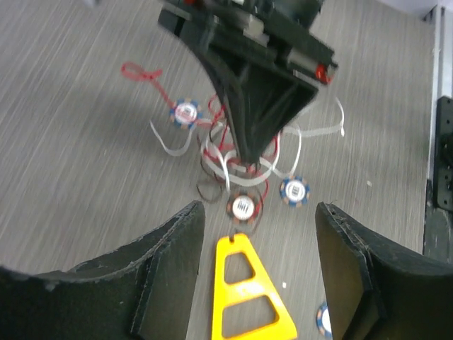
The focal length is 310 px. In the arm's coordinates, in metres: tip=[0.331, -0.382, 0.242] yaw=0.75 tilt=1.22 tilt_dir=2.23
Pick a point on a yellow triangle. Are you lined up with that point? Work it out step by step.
Yellow triangle: pixel (231, 294)
Spot straight below the gripper: (220, 247)
Error right in the picture ≈ 0.015 m
Error up in the picture ≈ -0.048 m
Picture right, in the arm's axes = (cos(yaw), sin(yaw)) = (cos(0.75), sin(0.75)) = (0.732, 0.682)
Picture up, in the arm's axes = (-sin(yaw), cos(yaw)) = (-0.682, 0.732)
Move = error right × picture right + error up × picture up = 0.015 × (0.732, 0.682) + (-0.048) × (-0.682, 0.732) = (0.044, -0.025) m
New position = tip + move = (0.331, -0.382) + (0.044, -0.025) = (0.375, -0.407) m
Distance to move = √(0.044² + (-0.025)²) = 0.051 m
Lined up (within 0.02 m)? 0.051 ≥ 0.02, so no
